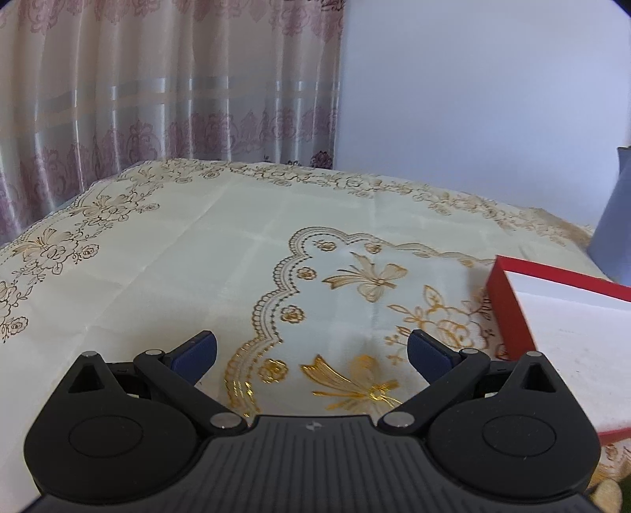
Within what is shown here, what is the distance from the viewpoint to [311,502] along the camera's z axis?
3.8cm

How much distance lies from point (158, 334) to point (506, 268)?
0.311 m

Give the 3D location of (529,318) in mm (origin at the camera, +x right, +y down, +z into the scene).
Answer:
(202, 52, 219)

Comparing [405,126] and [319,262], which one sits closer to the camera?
[319,262]

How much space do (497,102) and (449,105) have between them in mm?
184

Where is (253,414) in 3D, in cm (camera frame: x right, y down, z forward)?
(-3.3, 8.5, 14.6)

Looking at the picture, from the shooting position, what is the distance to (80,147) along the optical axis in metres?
0.459

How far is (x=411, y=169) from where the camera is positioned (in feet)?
3.528

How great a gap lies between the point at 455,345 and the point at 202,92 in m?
0.858

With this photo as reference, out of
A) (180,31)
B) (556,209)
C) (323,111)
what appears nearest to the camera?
(180,31)

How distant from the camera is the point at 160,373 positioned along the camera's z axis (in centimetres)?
7.6

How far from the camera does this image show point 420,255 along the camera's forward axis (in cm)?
29.9

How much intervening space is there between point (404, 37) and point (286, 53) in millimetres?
446

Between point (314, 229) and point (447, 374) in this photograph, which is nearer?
point (447, 374)

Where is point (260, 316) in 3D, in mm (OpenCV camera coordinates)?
(-38, 40, 211)

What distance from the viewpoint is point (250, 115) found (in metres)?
0.811

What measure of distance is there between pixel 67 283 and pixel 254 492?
0.934 feet

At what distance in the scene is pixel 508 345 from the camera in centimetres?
18.7

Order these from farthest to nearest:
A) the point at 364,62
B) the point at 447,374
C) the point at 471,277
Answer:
the point at 364,62, the point at 471,277, the point at 447,374

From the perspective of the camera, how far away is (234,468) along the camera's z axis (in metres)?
0.045

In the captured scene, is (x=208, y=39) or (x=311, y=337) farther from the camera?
(x=208, y=39)

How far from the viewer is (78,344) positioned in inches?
6.34

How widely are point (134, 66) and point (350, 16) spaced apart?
865 millimetres
